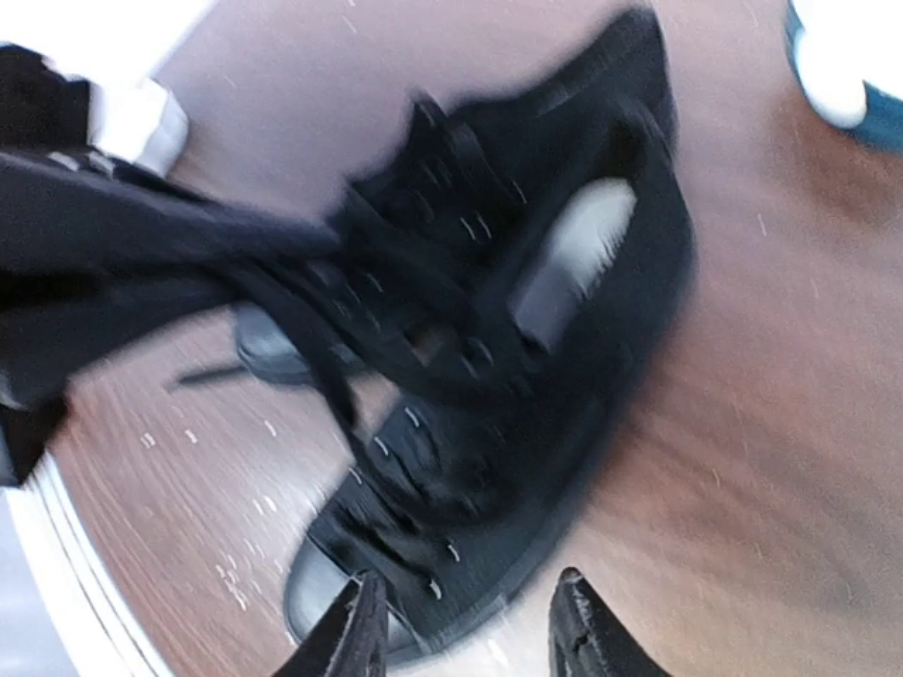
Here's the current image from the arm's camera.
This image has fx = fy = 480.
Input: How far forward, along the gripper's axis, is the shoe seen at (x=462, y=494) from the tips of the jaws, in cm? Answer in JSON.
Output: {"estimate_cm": 5.9}
